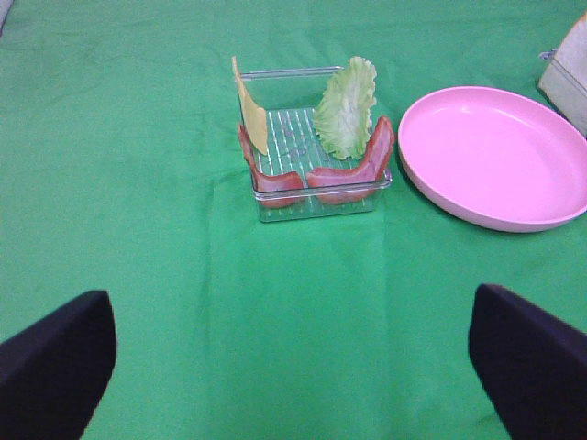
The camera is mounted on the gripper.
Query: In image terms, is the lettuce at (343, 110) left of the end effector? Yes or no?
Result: No.
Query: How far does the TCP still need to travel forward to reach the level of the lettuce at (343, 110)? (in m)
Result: ~0.390 meters.
